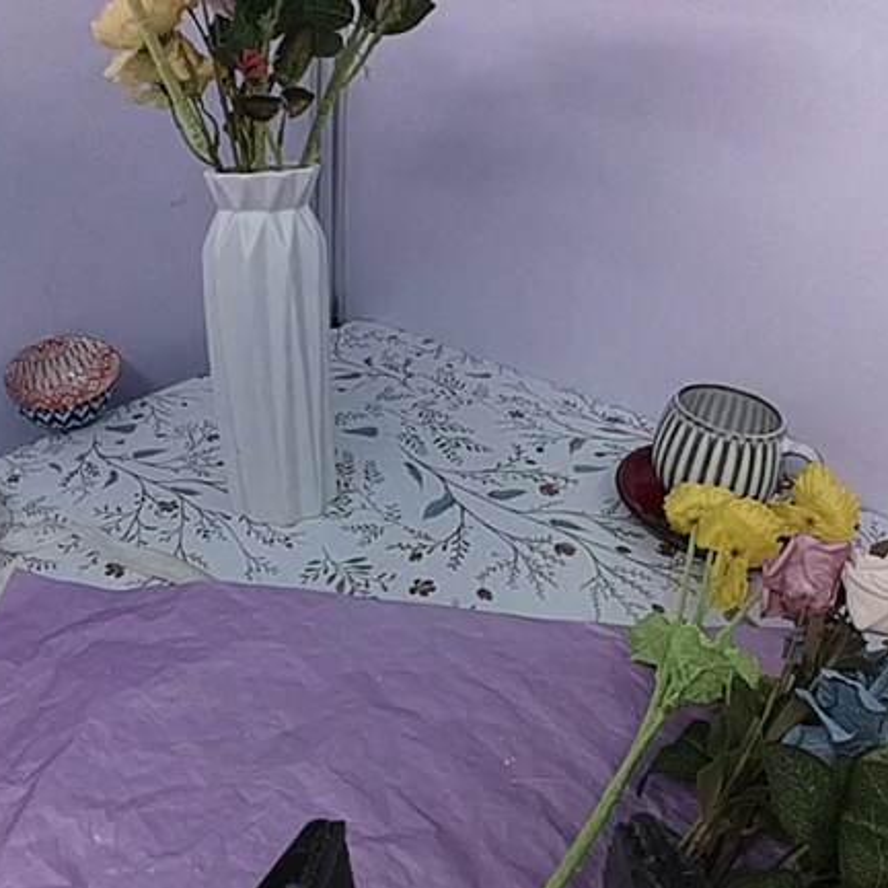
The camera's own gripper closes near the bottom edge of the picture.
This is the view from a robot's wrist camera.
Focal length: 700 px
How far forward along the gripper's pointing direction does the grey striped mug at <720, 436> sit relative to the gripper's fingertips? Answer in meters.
0.367 m
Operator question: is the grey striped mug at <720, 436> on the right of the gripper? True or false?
True
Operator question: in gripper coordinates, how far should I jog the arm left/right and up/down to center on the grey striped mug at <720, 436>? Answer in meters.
Right 0.172 m; down 0.075 m
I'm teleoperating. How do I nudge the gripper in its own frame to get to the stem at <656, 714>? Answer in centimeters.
Right 9.0 cm; down 14.7 cm; forward 18.0 cm
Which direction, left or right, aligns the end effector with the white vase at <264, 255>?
Left
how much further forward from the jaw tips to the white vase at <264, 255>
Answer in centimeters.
34.0 cm
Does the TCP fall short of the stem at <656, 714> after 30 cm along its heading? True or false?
False
